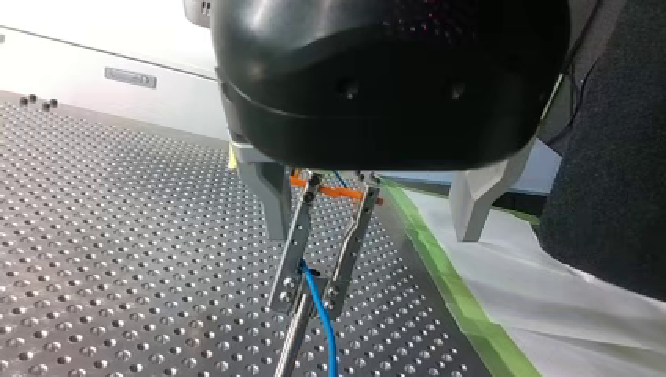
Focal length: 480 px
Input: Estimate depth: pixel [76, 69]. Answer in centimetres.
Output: 113.3 cm
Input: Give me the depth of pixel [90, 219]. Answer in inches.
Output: 17.3 in
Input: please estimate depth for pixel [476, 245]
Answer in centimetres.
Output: 68.4 cm
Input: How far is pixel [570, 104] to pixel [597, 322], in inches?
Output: 31.3 in
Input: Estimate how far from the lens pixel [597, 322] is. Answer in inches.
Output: 22.0 in
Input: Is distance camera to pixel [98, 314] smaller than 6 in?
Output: no
